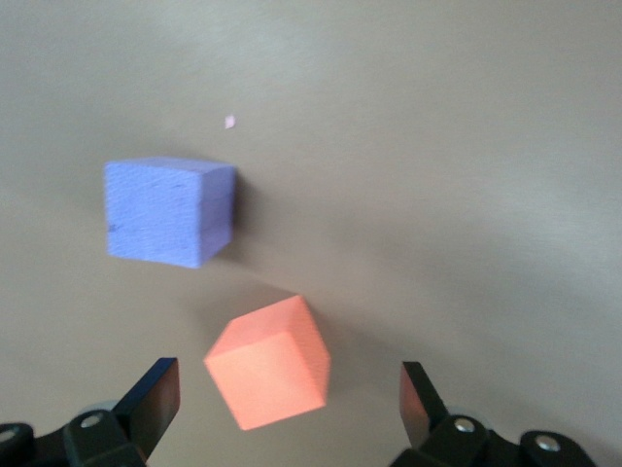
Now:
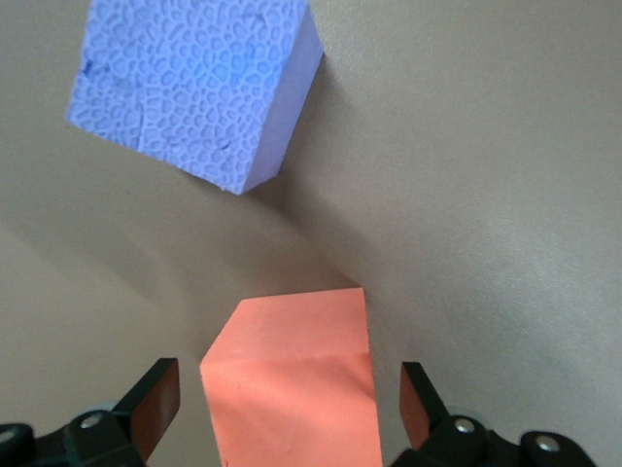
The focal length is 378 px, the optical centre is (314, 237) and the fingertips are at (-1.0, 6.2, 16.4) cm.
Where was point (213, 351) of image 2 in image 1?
[213, 351]
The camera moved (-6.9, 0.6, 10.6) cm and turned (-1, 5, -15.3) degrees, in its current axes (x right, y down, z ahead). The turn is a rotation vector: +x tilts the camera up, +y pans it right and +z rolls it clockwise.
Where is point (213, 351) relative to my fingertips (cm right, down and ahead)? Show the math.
Match in image 1: (213, 351)
Lens distortion: small
Corrected for the turn = (213, 351) rotated by (1, -5, 15.3) degrees = (151, 311)
Disparity in x = 151 - 213 = -62 px
Pixels from centre = 151 - 314 = -163 px
Depth = (focal length × move right - pixels from centre × move ahead) / disparity = (378 × (-6.9) - (-163) × 10.6) / (-62) = (-2608.2 - (-1727.8)) / (-62) = -880.4 / (-62) = 14.2 cm
Right of the camera = (x - centre x) × depth / focal length = (213 - 314) × 14.2 / 378 = -3.8 cm
Down from the camera = (y - centre y) × depth / focal length = (351 - 237) × 14.2 / 378 = 4.3 cm
From the fingertips = (right, down, depth) - fingertips = (-3.8, 4.3, 14.2) - (-1.0, 6.2, 16.4) = (-2.8, -1.9, -2.2) cm
Between the fingers? no
